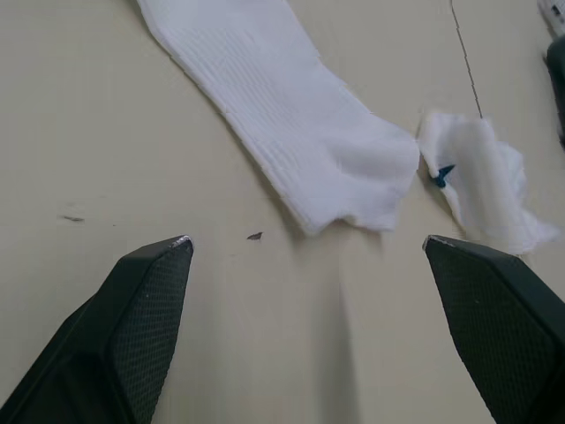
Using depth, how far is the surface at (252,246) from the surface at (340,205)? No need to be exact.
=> 0.05 meters
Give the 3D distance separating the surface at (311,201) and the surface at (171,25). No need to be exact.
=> 0.09 meters
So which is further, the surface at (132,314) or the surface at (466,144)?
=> the surface at (466,144)
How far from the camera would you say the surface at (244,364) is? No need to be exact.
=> 0.11 meters
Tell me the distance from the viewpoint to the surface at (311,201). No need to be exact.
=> 0.15 meters
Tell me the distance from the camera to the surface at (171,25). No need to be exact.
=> 0.14 meters
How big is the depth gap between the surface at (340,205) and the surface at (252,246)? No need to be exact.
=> 0.03 meters
